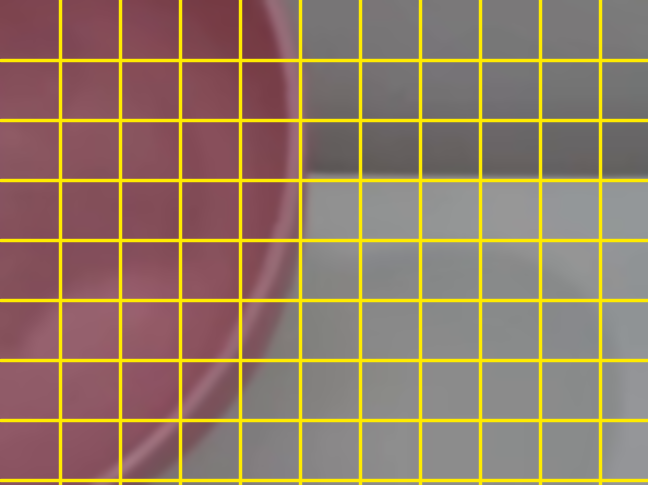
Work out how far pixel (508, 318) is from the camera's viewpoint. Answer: 39.9 cm
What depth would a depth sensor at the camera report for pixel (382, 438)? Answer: 38.3 cm
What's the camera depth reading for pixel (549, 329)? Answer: 39.2 cm
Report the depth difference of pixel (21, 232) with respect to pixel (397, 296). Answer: -9.2 cm
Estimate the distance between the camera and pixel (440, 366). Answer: 39.5 cm
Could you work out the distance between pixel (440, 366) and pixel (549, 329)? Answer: 3.5 cm
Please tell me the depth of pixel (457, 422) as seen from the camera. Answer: 37.9 cm
